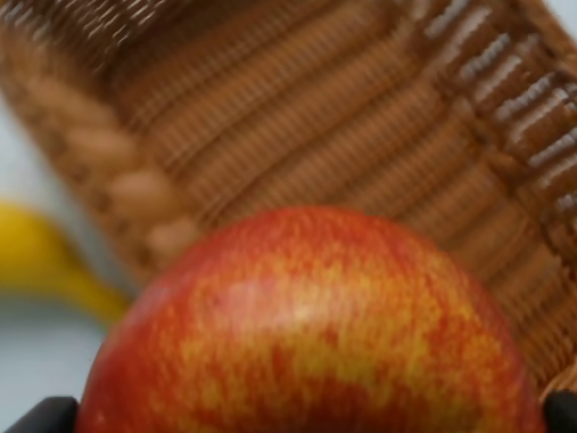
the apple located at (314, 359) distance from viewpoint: 9.4cm
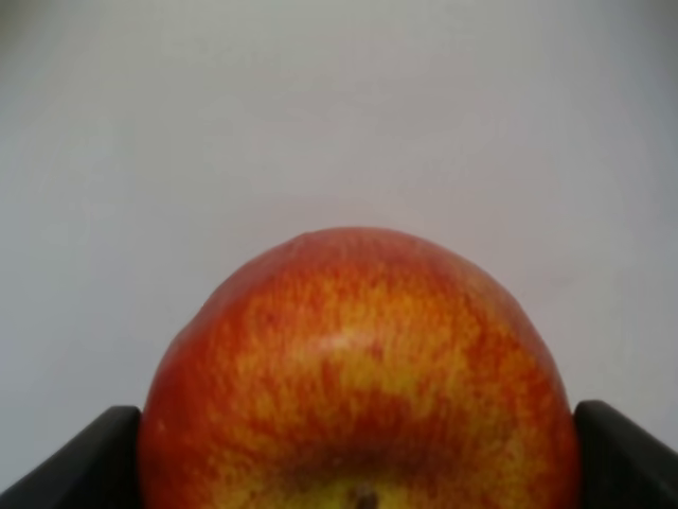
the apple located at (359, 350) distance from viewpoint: 9.5cm
